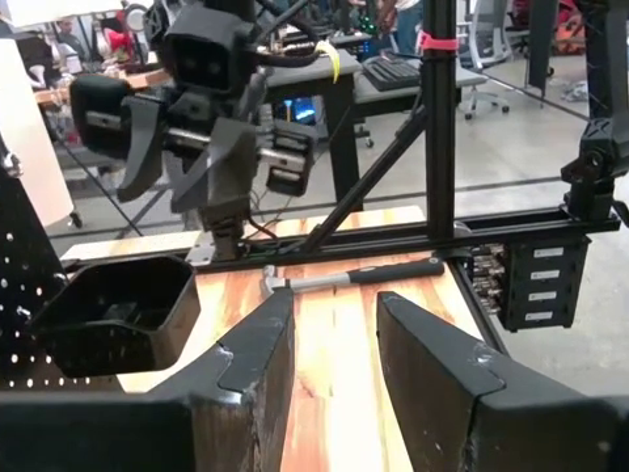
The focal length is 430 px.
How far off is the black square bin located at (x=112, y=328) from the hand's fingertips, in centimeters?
25.6 centimeters.
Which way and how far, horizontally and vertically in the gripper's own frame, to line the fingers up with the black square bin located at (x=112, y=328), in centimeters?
Left: 15.0 centimeters, then down: 11.2 centimeters.
